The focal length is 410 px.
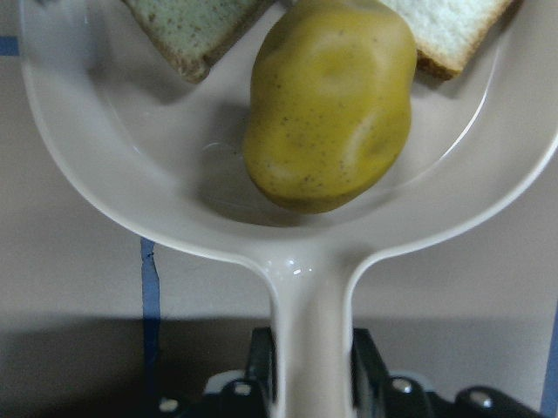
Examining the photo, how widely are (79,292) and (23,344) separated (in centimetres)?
5.0

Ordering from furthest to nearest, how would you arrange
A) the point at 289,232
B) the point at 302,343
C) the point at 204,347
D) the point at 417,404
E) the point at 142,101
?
1. the point at 204,347
2. the point at 142,101
3. the point at 289,232
4. the point at 302,343
5. the point at 417,404

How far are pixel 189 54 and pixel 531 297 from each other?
229 millimetres

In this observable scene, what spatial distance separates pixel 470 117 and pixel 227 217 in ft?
0.452

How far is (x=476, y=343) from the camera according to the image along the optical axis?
0.778 feet

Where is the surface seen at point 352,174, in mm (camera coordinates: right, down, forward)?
(29, -14, 163)

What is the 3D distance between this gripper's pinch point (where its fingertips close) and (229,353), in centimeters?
9.6

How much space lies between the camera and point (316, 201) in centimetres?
17.4

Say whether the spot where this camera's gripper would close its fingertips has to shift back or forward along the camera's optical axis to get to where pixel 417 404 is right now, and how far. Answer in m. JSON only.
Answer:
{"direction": "back", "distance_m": 0.055}

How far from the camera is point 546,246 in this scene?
0.227 meters

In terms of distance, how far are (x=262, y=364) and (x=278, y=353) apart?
0.017 m

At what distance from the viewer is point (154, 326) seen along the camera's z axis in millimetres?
240

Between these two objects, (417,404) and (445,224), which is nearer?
(417,404)

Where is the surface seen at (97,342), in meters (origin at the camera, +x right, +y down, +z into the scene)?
(-0.110, 0.080, 0.242)

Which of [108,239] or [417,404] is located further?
[108,239]

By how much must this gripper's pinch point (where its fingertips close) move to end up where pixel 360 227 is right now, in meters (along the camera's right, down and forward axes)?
(0.026, -0.049, 0.030)

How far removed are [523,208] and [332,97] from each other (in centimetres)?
14.1

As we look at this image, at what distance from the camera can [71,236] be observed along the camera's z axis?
0.232m

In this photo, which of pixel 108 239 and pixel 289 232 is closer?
pixel 289 232

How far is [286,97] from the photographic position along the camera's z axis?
0.514 feet

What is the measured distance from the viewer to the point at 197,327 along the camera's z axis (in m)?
0.239

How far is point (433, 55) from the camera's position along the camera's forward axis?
19.0 cm

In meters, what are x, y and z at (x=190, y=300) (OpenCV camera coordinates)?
(-0.053, 0.053, 0.236)

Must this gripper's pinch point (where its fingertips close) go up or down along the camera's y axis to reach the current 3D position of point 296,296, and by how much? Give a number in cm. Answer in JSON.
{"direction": "up", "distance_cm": 2.4}

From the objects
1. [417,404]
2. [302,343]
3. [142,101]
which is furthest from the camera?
[142,101]

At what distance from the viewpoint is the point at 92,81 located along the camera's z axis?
0.210m

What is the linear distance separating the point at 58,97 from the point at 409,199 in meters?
0.173
